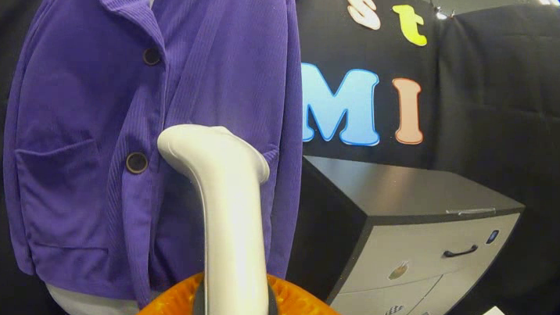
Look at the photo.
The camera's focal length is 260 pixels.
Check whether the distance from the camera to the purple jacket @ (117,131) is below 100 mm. no
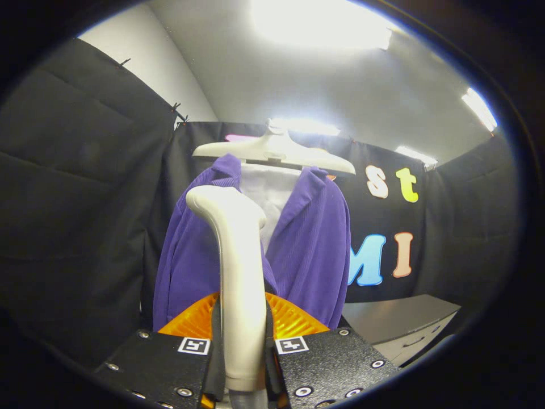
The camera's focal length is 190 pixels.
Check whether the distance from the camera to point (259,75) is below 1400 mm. no
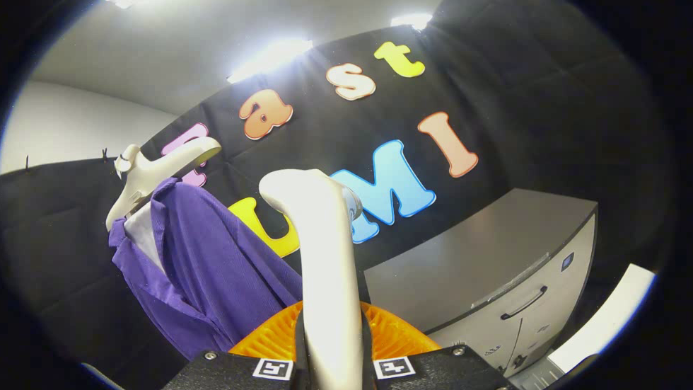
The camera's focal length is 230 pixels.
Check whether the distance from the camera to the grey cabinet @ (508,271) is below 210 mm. no
